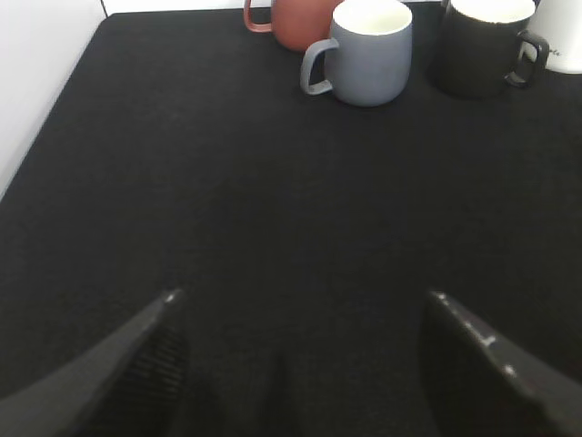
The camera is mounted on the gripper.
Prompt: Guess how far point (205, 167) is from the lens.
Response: 0.409 meters

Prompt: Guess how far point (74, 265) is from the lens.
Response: 0.341 meters

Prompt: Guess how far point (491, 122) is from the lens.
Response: 0.444 meters

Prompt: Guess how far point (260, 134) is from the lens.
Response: 0.440 meters

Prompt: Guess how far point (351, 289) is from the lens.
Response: 0.321 meters

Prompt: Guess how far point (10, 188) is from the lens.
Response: 0.397 meters

